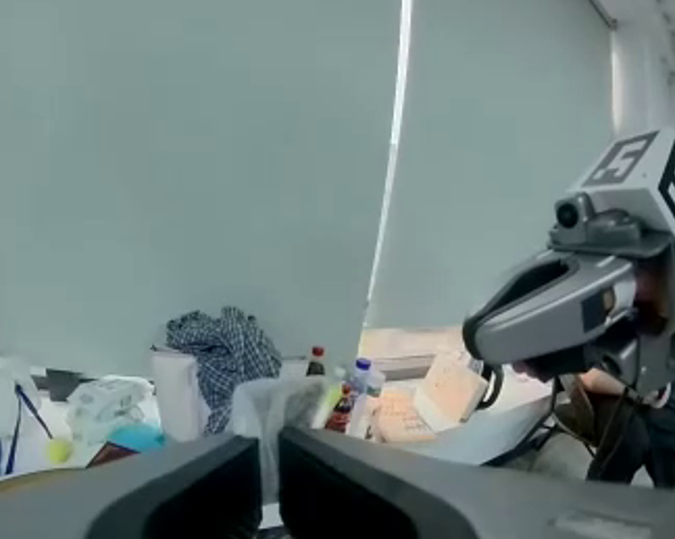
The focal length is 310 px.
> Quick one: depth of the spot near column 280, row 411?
Estimated at 105 mm.
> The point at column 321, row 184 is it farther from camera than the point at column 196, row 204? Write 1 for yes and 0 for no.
1
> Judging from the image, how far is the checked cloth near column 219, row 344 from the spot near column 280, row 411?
Straight line: 571 mm.
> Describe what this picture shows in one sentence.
A gripper faces a cluttered white table with a crumpled checked cloth, bottles, bags and boxes against a plain grey-green wall, with another gripper device on the right.
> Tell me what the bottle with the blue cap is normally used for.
holding a drink
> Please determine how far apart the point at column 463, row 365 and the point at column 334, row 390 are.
I'd say 577 mm.
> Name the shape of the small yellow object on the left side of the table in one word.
round
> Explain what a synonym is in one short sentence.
A synonym is a word that means the same or nearly the same as another word.
